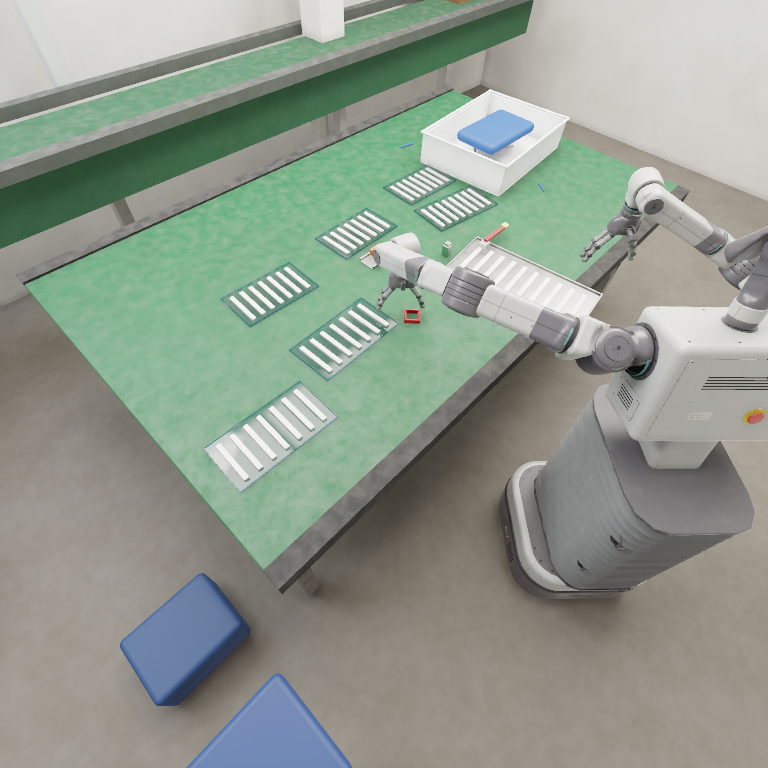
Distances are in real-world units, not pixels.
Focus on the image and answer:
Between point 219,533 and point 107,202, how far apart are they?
1504 mm

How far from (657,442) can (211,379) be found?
126.3 cm

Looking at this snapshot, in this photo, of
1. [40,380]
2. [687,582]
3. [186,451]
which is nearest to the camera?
[186,451]

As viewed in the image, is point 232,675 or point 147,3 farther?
point 147,3

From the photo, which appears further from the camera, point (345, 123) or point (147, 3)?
point (345, 123)

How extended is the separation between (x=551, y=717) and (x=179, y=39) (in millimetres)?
3519

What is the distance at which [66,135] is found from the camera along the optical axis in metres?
1.809

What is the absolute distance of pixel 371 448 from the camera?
127.8 cm

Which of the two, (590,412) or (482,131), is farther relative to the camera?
(482,131)

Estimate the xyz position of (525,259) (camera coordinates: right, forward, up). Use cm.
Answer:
(55.5, 176.7, 48.9)

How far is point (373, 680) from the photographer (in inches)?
62.05

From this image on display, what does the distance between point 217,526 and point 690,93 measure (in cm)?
438.9

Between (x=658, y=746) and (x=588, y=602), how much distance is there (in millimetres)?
453

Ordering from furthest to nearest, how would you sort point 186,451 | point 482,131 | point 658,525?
1. point 482,131
2. point 186,451
3. point 658,525

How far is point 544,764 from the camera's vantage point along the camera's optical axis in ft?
4.792

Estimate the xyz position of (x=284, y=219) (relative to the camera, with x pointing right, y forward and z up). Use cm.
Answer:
(-41.6, 188.4, 68.8)

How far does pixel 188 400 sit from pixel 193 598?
716mm

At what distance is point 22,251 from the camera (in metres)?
2.452

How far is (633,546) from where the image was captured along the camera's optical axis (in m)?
1.187

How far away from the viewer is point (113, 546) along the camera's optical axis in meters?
1.806

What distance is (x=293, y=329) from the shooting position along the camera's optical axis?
1529 mm

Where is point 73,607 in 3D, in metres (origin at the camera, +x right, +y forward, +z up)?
(-1.155, 1.674, -0.831)

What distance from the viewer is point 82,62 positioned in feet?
7.117
